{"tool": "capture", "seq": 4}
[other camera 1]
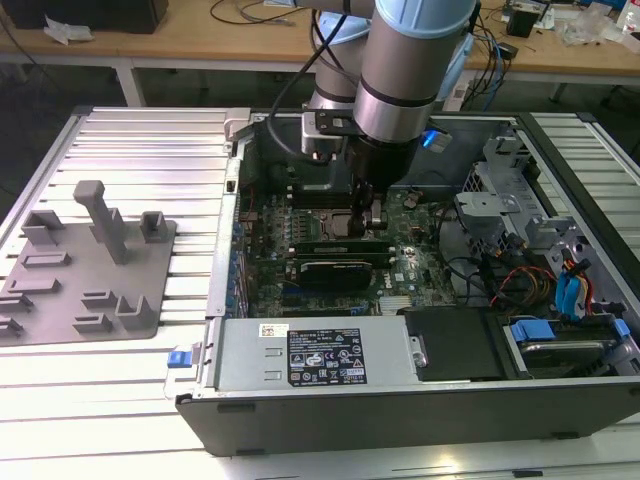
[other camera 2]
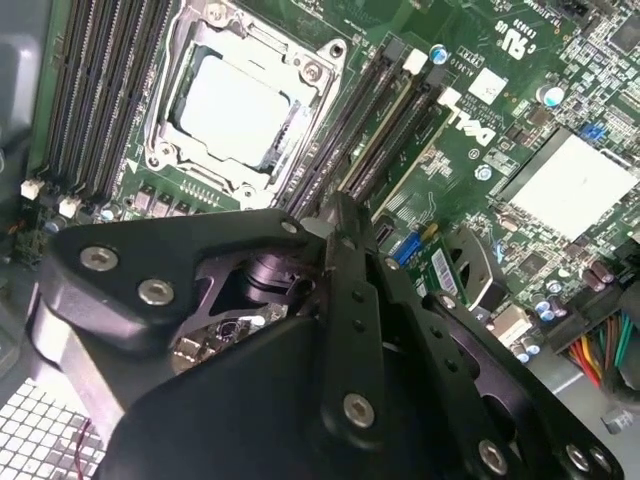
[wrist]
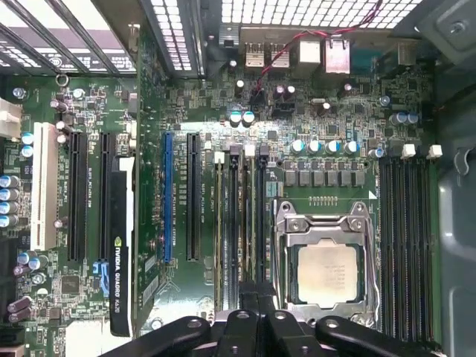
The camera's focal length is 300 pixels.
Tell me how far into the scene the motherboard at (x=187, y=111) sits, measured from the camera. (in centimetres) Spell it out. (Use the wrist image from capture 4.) Twenty-two centimetres.
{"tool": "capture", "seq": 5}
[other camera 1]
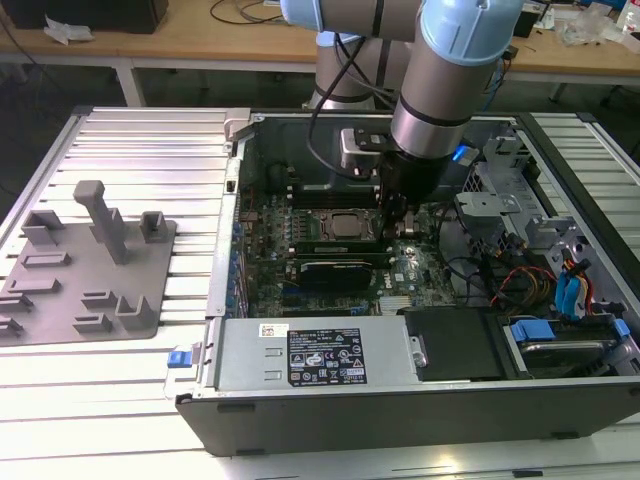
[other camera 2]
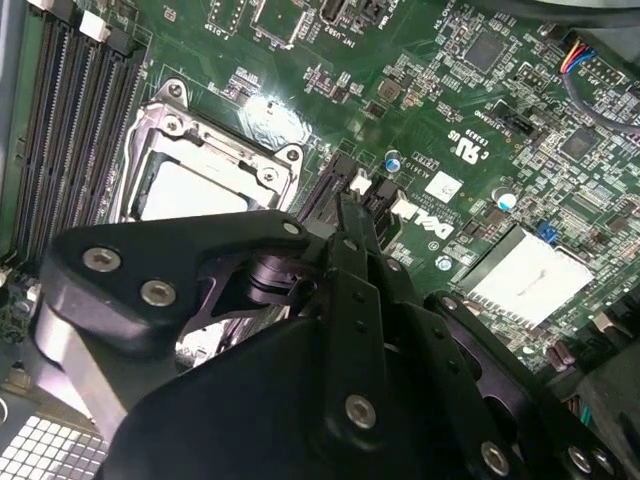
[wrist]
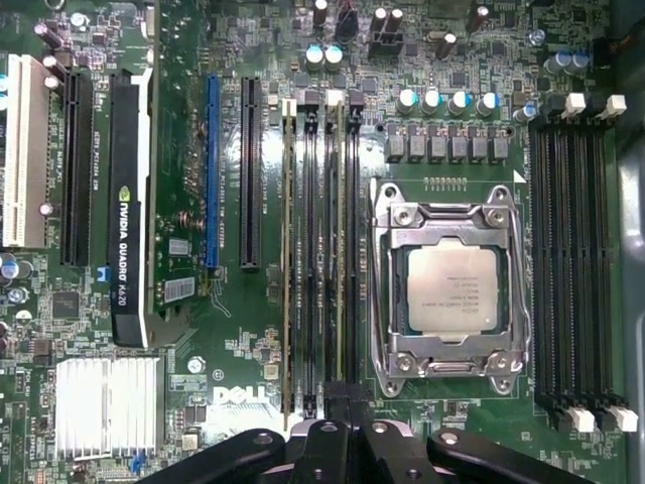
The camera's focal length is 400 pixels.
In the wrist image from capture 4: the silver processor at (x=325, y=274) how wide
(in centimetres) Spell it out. Four centimetres.
